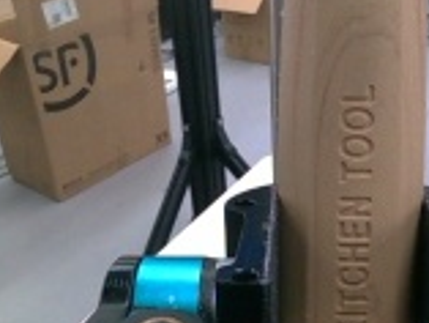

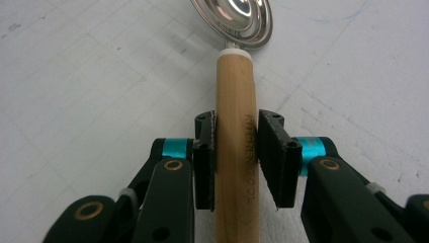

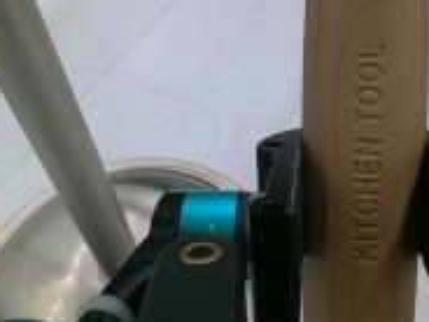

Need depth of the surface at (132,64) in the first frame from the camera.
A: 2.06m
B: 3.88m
A
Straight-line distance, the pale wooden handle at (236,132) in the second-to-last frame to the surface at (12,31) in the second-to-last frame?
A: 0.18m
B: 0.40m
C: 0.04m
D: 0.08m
A
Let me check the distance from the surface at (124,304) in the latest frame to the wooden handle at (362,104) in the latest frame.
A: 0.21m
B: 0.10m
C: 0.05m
C
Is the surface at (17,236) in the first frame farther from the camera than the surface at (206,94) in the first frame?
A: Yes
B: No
A
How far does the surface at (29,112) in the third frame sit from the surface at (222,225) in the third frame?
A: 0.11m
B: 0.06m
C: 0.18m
A
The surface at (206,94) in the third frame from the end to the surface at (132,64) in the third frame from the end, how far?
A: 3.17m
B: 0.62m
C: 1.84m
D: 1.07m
B
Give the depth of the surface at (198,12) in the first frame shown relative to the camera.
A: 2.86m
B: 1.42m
B
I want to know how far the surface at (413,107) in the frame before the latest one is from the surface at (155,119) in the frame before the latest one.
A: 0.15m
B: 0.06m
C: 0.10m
A
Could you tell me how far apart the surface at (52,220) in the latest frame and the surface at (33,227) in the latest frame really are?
0.01m.
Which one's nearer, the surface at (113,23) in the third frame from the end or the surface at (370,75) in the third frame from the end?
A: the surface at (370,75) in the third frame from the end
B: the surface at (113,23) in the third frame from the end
A
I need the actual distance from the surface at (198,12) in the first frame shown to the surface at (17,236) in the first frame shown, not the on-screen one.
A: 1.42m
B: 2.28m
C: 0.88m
C
